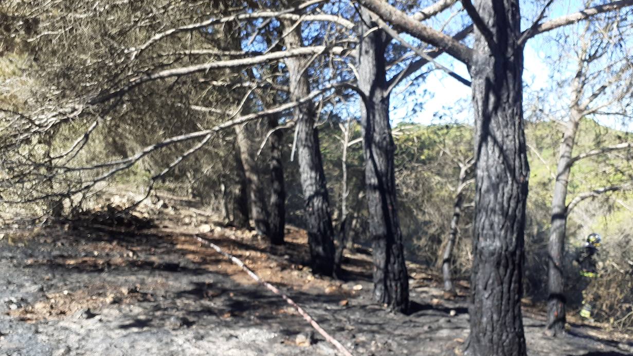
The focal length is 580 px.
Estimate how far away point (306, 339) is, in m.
6.430
